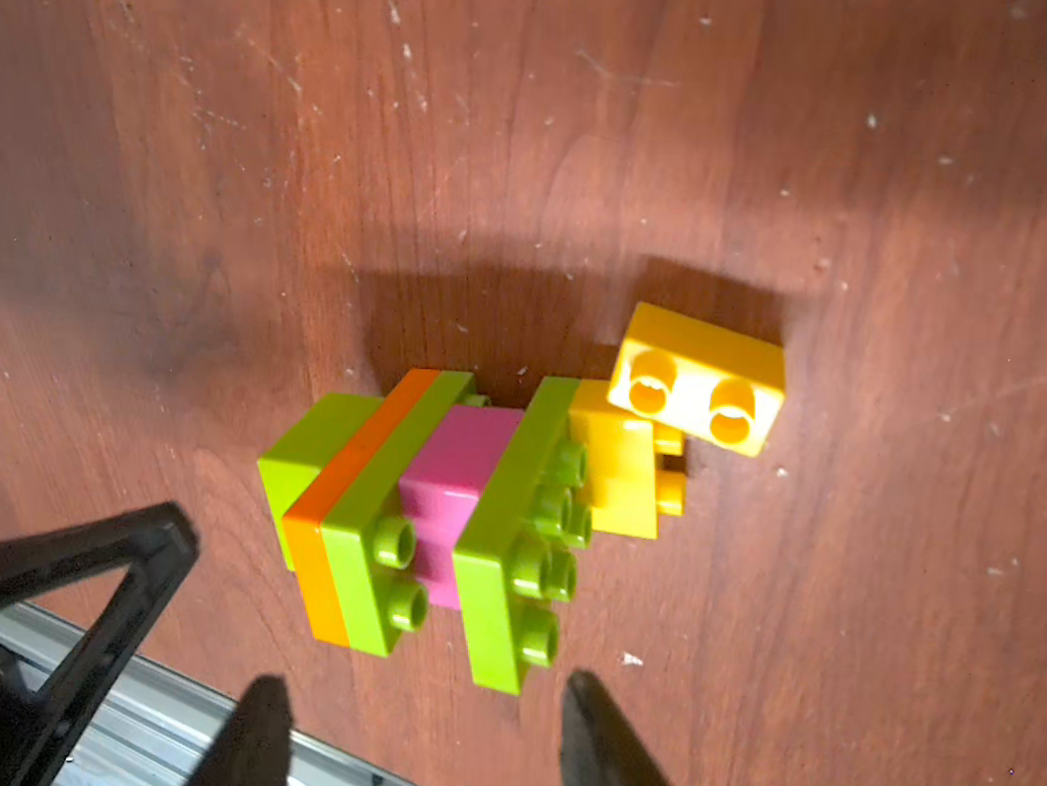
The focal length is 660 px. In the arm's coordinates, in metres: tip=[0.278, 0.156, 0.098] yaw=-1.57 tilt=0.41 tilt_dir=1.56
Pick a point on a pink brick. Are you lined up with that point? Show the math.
Pink brick: pixel (444, 481)
Going straight down, the gripper lands at: (518, 526)
Gap right in the picture ≈ -0.018 m
Gap up in the picture ≈ -0.001 m
Picture right, in the arm's axes = (cos(yaw), sin(yaw)) = (cos(-1.57), sin(-1.57)) = (0.001, -1.000)
Picture up, in the arm's axes = (-sin(yaw), cos(yaw)) = (1.000, 0.001)
Move = gap right × picture right + gap up × picture up = -0.018 × (0.001, -1.000) + (-0.001) × (1.000, 0.001) = (-0.001, 0.018) m
New position = tip + move = (0.278, 0.156) + (-0.001, 0.018) = (0.277, 0.174) m
Length of the move = √((-0.001)² + 0.018²) = 0.018 m
Lined up (within 0.02 m)? 0.018 < 0.02, so yes
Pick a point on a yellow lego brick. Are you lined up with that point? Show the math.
Yellow lego brick: pixel (694, 375)
Going straight down, the gripper lands at: (518, 526)
Gap right in the picture ≈ 0.026 m
Gap up in the picture ≈ 0.022 m
Picture right, in the arm's axes = (cos(yaw), sin(yaw)) = (cos(-1.57), sin(-1.57)) = (0.001, -1.000)
Picture up, in the arm's axes = (-sin(yaw), cos(yaw)) = (1.000, 0.001)
Move = gap right × picture right + gap up × picture up = 0.026 × (0.001, -1.000) + 0.022 × (1.000, 0.001) = (0.022, -0.026) m
New position = tip + move = (0.278, 0.156) + (0.022, -0.026) = (0.300, 0.130) m
Length of the move = √(0.022² + (-0.026)²) = 0.034 m
Lined up (within 0.02 m)? 0.034 ≥ 0.02, so no
